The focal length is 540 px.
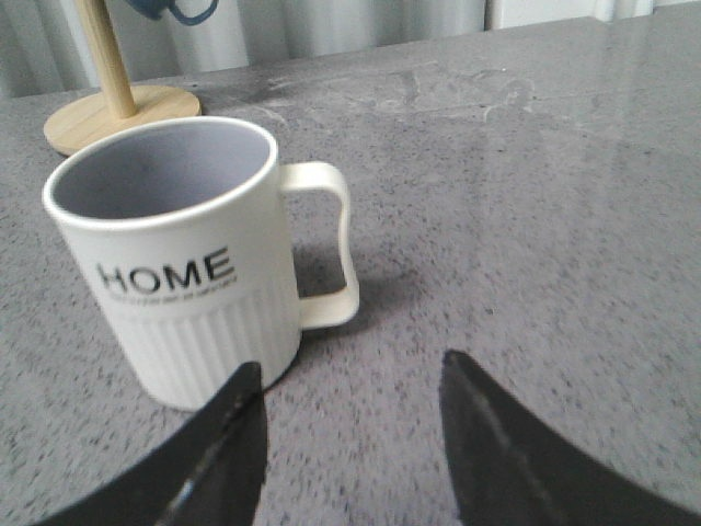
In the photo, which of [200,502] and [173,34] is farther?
[173,34]

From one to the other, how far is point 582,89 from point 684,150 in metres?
0.12

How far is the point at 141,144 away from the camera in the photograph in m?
0.23

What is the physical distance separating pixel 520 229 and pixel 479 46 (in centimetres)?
34.1

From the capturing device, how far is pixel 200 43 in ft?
1.93

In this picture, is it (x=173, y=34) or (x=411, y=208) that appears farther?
(x=173, y=34)

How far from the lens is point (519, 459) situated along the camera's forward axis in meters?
0.07

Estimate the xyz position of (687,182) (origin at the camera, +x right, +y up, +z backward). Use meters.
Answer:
(0.214, 0.043, -0.342)

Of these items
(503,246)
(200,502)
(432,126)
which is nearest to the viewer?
(200,502)

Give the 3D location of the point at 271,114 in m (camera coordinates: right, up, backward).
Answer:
(-0.067, 0.119, -0.474)

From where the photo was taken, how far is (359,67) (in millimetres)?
556

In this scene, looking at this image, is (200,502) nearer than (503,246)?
Yes

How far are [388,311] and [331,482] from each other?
92 millimetres

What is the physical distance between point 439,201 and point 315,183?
6.21 inches

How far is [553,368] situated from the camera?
233 mm

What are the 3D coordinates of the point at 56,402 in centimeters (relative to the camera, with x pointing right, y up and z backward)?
(-12.6, -6.6, -23.6)

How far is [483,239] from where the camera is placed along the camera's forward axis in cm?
30.9

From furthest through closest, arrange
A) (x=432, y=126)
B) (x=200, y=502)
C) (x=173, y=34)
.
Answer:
(x=173, y=34) → (x=432, y=126) → (x=200, y=502)

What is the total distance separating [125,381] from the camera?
0.24 metres

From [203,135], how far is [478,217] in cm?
17.3

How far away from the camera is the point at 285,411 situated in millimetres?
224

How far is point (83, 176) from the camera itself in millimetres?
208

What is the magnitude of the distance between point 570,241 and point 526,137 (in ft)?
0.43
